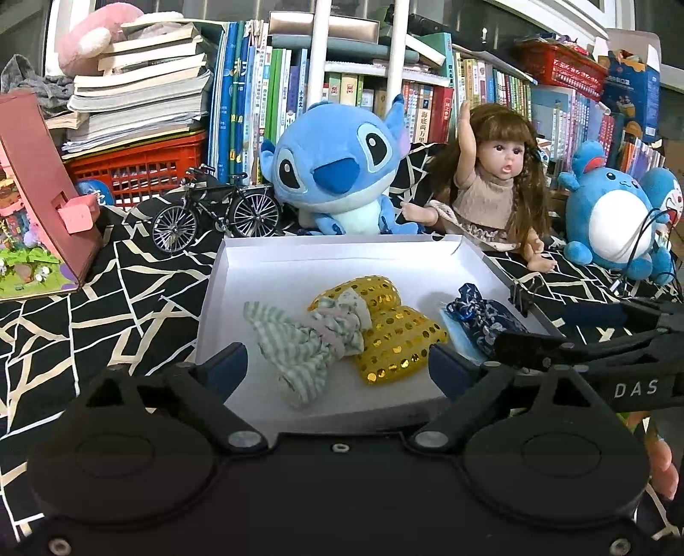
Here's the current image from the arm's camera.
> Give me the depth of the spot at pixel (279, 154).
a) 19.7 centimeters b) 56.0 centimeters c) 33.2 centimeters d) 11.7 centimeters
c
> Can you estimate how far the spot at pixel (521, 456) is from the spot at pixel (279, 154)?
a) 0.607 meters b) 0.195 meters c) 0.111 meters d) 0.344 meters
d
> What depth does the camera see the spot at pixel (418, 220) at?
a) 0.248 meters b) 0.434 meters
b
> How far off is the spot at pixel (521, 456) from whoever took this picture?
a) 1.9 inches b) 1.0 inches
a
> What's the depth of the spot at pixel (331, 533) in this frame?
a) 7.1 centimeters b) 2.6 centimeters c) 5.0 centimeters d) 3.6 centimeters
d
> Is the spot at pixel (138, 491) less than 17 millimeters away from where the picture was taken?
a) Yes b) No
b
